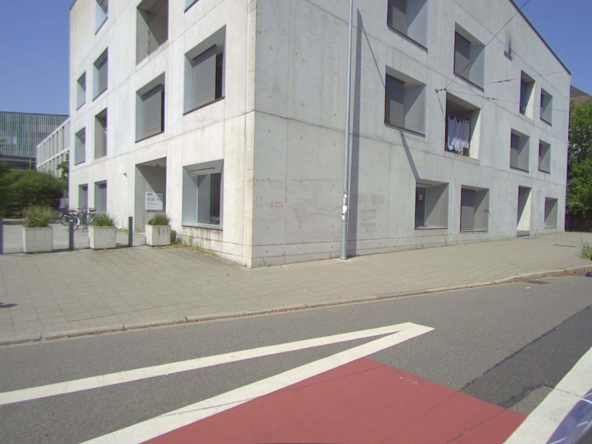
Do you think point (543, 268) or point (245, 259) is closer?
point (245, 259)

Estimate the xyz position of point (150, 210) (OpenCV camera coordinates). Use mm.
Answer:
(-6546, -511, 16508)

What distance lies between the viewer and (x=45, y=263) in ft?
27.3

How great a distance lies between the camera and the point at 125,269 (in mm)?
8252

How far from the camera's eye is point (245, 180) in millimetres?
9474

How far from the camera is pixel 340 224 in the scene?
11.3 m

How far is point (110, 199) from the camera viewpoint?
18.8 m

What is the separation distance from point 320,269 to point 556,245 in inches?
546

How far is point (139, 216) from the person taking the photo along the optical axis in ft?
53.2

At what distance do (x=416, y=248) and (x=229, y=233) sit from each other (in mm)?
7739

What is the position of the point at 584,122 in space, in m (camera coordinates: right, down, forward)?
(24.22, -8.06, 30.59)

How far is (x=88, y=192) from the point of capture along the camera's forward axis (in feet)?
73.5

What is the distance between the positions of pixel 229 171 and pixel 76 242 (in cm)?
610

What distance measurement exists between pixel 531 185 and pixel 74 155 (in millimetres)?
30376

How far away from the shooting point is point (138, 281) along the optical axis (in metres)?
7.36

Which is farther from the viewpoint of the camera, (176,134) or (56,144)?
(56,144)

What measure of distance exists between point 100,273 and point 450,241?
1371cm

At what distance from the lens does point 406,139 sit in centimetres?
1363

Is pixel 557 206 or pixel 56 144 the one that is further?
pixel 56 144

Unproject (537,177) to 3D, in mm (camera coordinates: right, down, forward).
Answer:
(15511, -2770, 23532)

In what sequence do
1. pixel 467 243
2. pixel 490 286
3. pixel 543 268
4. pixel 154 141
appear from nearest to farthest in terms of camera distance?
1. pixel 490 286
2. pixel 543 268
3. pixel 154 141
4. pixel 467 243

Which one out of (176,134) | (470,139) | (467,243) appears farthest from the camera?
(470,139)

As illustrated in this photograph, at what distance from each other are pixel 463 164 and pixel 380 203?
21.1 feet
